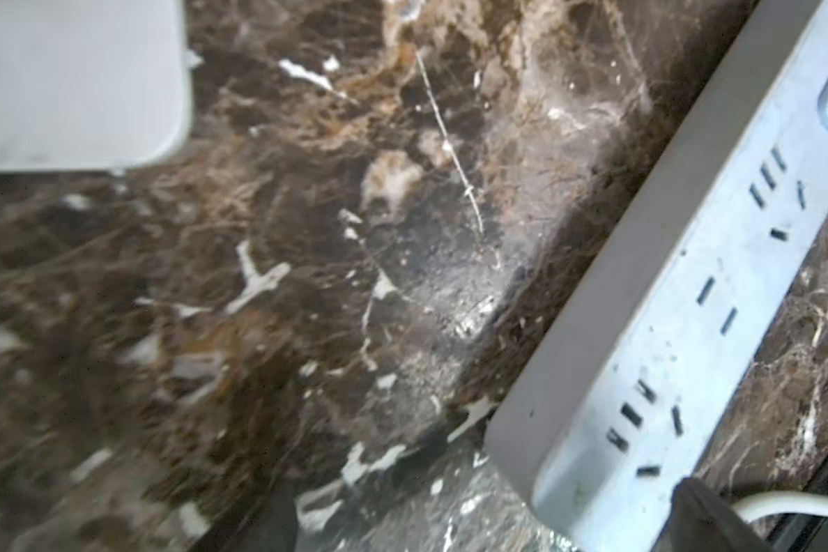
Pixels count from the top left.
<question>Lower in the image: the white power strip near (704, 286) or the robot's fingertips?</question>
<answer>the robot's fingertips</answer>
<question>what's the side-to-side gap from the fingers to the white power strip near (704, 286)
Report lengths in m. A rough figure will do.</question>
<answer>0.06 meters right</answer>
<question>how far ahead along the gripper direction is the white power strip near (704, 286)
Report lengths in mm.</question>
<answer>38 millimeters</answer>
